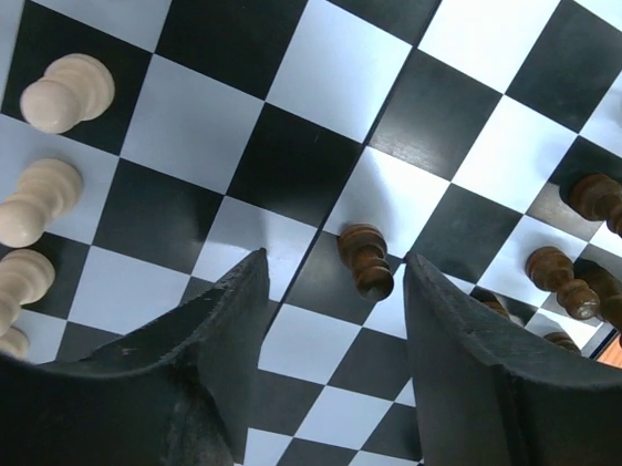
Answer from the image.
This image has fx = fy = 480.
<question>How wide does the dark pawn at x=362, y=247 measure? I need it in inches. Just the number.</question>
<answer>0.5</answer>
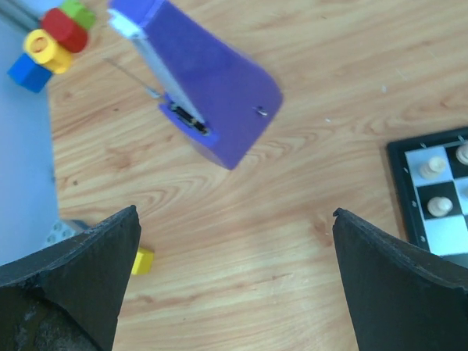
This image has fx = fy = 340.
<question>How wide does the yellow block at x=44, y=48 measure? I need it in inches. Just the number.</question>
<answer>1.5</answer>
